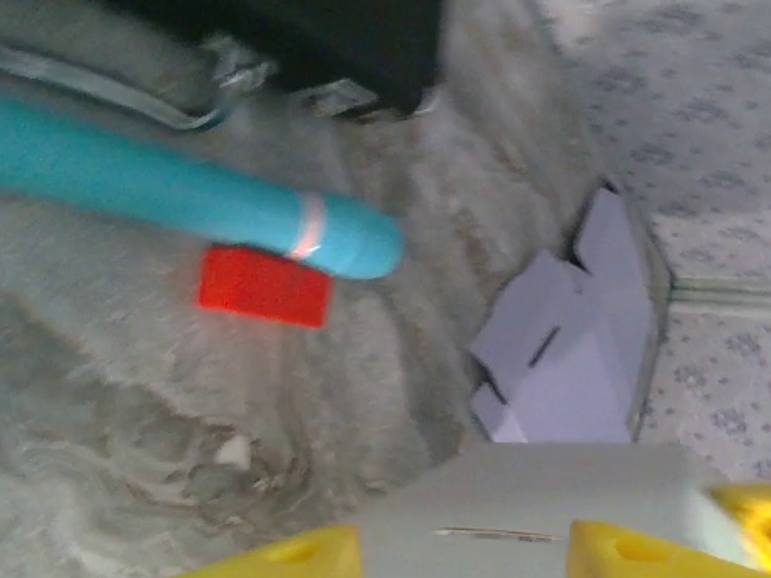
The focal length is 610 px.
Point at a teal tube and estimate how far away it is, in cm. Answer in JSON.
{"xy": [19, 148], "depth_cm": 20.8}
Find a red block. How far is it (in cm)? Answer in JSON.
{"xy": [245, 281], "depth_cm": 28.4}
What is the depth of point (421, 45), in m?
0.31
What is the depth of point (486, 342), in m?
0.49
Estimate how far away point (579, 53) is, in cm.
57.8
